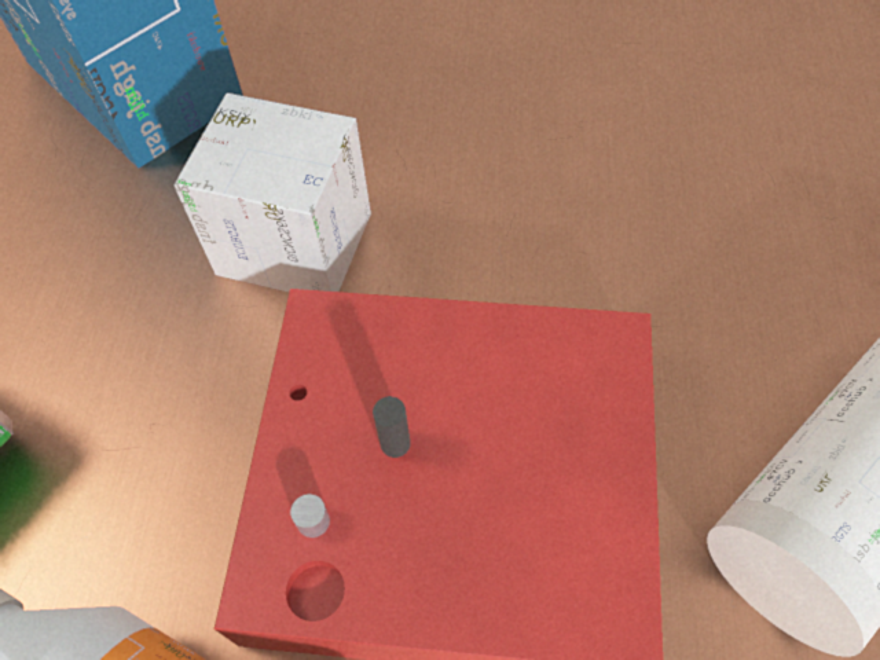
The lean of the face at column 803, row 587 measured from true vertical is 0 deg.
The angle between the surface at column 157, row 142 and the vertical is 0 deg.
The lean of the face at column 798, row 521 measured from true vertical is 67 deg.
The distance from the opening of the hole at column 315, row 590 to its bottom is 0.008 m.
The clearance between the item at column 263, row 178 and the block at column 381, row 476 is 0.018 m.
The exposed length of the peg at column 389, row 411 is 0.034 m.
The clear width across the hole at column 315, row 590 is 0.024 m.
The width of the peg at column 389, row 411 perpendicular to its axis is 0.013 m.
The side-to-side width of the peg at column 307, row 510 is 0.014 m.
